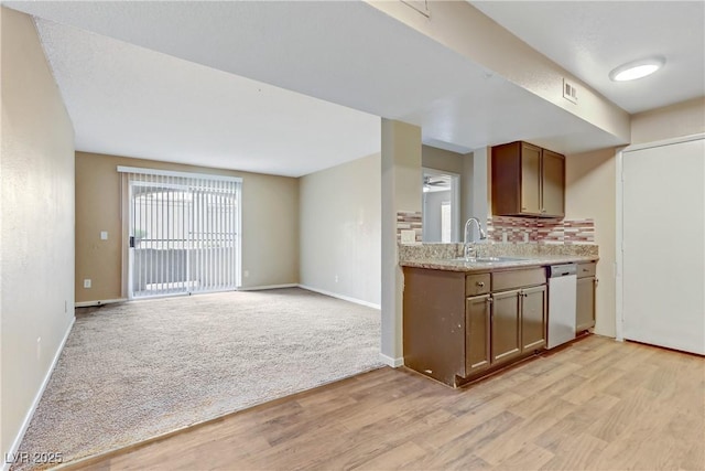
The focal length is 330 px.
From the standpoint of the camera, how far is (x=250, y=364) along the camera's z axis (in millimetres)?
2867

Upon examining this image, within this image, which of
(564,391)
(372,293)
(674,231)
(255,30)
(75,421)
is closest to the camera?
(255,30)

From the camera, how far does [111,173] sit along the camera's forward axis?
17.8 feet

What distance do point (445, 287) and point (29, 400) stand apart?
2714mm

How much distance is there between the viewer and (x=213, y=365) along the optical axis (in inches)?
112

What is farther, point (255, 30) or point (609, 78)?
point (609, 78)

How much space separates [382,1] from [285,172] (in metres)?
5.61

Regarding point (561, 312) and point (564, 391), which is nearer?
point (564, 391)

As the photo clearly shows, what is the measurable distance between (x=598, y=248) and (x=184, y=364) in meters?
4.36

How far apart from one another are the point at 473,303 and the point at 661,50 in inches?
81.8

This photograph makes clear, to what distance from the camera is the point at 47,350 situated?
2559 mm

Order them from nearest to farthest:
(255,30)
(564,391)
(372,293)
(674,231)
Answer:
(255,30) → (564,391) → (674,231) → (372,293)

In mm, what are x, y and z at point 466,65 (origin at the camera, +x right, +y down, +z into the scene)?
(638, -950, 1873)

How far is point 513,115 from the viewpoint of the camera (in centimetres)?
266

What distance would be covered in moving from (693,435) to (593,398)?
486mm

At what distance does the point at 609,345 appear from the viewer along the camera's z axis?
132 inches

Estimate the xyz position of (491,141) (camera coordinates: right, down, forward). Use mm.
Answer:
(1460, -981, 3506)

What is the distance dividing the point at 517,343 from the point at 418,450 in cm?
145

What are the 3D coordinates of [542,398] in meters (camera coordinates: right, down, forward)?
(1.28, 1.10, 2.26)

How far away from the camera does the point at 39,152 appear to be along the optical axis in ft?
7.32

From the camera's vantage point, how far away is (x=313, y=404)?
2197 millimetres

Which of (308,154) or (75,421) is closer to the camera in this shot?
(75,421)

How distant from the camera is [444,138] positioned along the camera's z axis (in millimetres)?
3344
